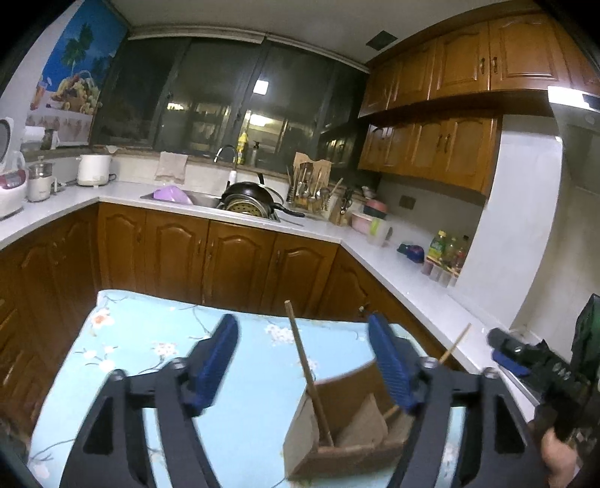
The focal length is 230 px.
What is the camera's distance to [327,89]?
1.550 m

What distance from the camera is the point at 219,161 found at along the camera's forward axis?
4.759 feet

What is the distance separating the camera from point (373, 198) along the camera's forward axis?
6.466 ft

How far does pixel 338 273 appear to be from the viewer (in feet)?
4.093

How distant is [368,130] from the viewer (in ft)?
5.559

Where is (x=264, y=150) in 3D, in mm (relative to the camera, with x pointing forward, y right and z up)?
(1610, -299, 815)

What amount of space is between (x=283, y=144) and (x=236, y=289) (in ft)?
3.772

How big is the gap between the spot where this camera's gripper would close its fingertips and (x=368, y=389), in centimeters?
13.4

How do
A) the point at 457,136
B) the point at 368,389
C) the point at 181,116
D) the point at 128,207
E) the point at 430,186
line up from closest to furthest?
the point at 368,389
the point at 457,136
the point at 128,207
the point at 430,186
the point at 181,116

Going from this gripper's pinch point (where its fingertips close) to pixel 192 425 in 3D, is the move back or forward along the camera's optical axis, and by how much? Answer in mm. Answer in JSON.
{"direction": "back", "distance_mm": 84}

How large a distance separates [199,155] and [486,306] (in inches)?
76.38

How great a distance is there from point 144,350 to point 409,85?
64.35 inches

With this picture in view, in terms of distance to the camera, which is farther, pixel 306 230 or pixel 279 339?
pixel 306 230

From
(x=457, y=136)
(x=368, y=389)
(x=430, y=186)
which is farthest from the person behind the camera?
(x=430, y=186)

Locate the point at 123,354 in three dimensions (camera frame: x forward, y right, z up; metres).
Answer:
(0.261, -0.288, -0.155)

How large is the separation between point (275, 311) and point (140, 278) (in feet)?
2.728

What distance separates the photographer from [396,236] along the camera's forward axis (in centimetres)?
162.8

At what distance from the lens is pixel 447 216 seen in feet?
3.894

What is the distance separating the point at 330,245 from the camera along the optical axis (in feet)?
4.168

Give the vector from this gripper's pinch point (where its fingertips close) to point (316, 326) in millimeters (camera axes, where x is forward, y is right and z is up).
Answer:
(376, 28, -121)

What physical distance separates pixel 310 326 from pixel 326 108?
1785 mm

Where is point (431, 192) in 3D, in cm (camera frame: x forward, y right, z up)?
(134.0, 84.9, 43.4)

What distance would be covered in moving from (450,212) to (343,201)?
2.422 feet

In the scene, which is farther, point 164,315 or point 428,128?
point 428,128

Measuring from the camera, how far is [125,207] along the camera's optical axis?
0.912m

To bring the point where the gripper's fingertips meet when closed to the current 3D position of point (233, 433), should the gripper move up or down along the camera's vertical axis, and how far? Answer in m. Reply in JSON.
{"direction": "down", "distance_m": 0.191}

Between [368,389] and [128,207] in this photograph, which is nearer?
[368,389]
